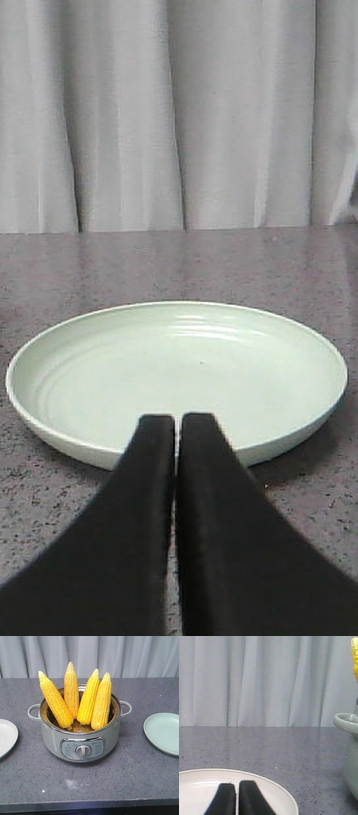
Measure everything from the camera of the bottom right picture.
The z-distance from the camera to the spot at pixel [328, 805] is 42.4 cm.
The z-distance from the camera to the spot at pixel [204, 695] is 75.6 cm.
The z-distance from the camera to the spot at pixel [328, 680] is 80.0 cm.
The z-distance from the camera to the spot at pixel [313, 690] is 80.4 cm.
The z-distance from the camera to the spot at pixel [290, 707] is 80.3 cm.
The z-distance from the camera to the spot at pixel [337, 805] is 42.6 cm.
